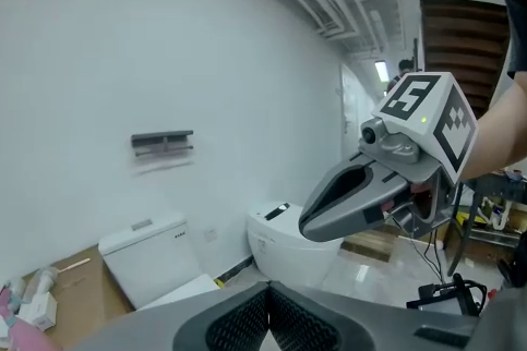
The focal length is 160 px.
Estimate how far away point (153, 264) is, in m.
0.565
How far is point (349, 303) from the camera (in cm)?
7.4
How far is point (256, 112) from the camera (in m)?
1.187
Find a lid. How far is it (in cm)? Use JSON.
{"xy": [144, 229], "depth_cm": 55.1}
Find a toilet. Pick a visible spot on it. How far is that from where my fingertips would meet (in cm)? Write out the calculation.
Where the fingertips would meet: at (281, 274), depth ≈ 11.0 cm
Toilet: at (287, 258), depth ≈ 101.3 cm
Forward = object depth - fingertip depth = 101.3 - 11.0 = 90.3 cm
Right of the fingertips ≈ 10.5 cm
Down from the fingertips ≈ 33.2 cm
Total distance = √(forward² + right² + down²) = √(90.3² + 10.5² + 33.2²) = 96.8 cm
